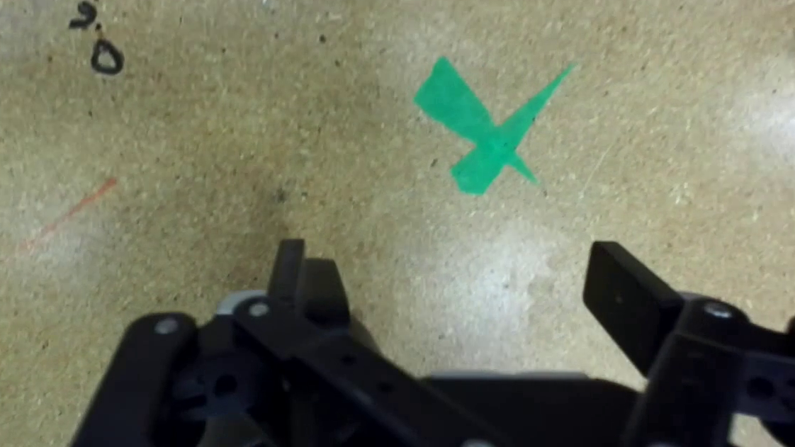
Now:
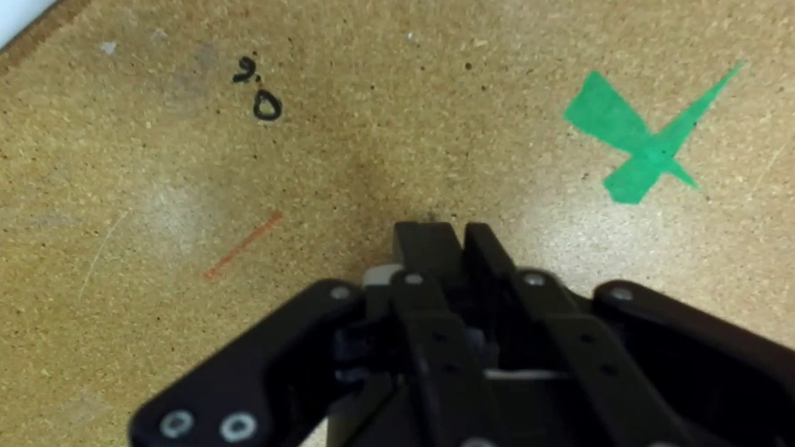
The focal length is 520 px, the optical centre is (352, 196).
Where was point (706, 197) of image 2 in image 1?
[543, 192]
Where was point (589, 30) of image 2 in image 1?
[438, 16]
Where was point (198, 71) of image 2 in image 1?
[28, 11]
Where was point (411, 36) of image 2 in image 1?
[265, 1]
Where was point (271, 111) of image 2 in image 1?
[111, 64]
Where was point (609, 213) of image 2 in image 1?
[456, 202]
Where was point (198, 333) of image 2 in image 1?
[8, 315]
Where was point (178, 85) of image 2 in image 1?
[4, 24]
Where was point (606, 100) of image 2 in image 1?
[454, 88]
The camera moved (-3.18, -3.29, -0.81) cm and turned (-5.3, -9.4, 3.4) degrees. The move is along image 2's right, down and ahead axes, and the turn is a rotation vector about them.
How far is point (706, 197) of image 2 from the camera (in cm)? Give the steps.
Match in image 1: (543, 192)
Lens distortion: small
With the camera's turn undone = (543, 192) rotated by (5.3, 9.4, -3.4) degrees = (647, 126)
Disparity in y = 126 - 197 = -71 px
Pixels from centre = 126 - 196 = -70 px
Depth = (focal length · move down - pixels from centre · move ahead) / disparity = (520 · (-3.29) - (-70) · (-0.81)) / (-71) = (-1710.8 - 56.7) / (-71) = -1767.5 / (-71) = 24.9 cm
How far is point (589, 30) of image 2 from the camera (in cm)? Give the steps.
Match in image 1: (438, 16)
Lens distortion: small
With the camera's turn undone = (438, 16) rotated by (5.3, 9.4, -3.4) degrees = (521, -57)
Disparity in y = -57 - 30 = -87 px
Pixels from centre = -57 - 196 = -253 px
Depth = (focal length · move down - pixels from centre · move ahead) / disparity = (520 · (-3.29) - (-253) · (-0.81)) / (-87) = (-1710.8 - 204.93) / (-87) = -1915.73 / (-87) = 22.0 cm
